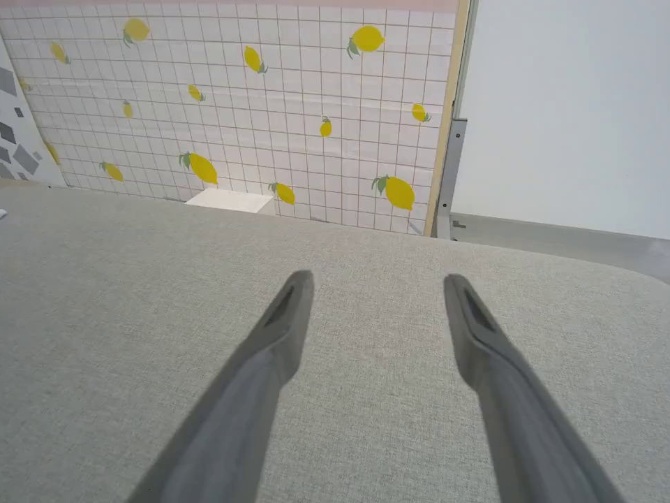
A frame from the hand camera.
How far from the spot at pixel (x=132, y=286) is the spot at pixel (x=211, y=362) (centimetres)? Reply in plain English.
The spot at pixel (x=132, y=286) lies at a distance from the spot at pixel (x=211, y=362) of about 13.6 cm.
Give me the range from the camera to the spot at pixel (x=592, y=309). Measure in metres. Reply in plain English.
The spot at pixel (x=592, y=309) lies at roughly 0.315 m from the camera.
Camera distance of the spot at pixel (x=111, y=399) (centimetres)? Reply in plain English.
Relative to the camera, the spot at pixel (x=111, y=399) sits at a depth of 24.6 cm.
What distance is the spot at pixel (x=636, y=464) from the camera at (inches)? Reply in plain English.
From the lens, the spot at pixel (x=636, y=464) is about 7.7 in away.
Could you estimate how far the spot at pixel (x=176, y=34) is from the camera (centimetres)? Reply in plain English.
The spot at pixel (x=176, y=34) sits 86.0 cm from the camera.
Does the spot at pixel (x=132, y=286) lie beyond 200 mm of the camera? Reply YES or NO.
YES
